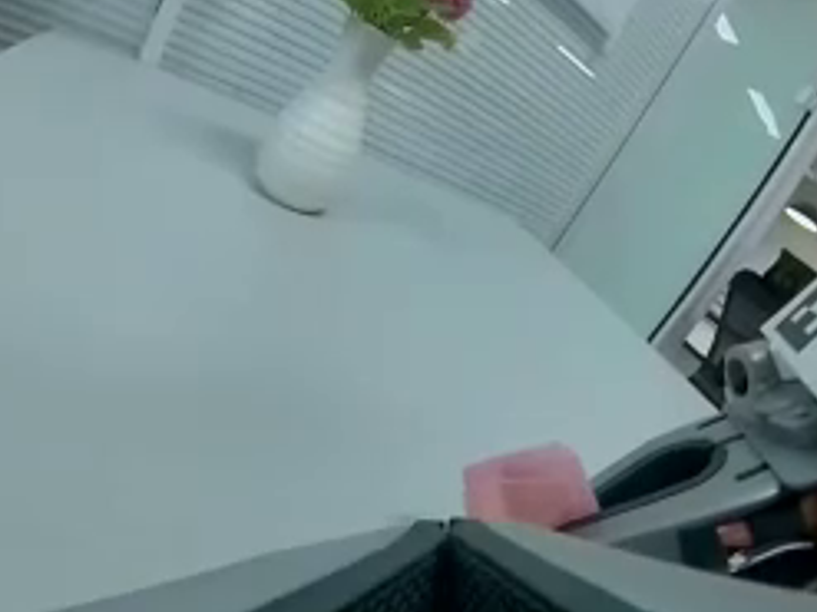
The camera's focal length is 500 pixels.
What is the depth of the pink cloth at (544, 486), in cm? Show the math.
Physical size: about 5.4 cm
Edges: (464, 486), (590, 486)
Size in the image = 590 - 464 = 126 px
Distance from the camera = focal length * physical size / size in the image = 500 * 5.4 / 126 = 21.4 cm
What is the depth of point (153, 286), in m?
0.276
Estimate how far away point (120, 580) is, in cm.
13.2
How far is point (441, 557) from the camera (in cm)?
9.8
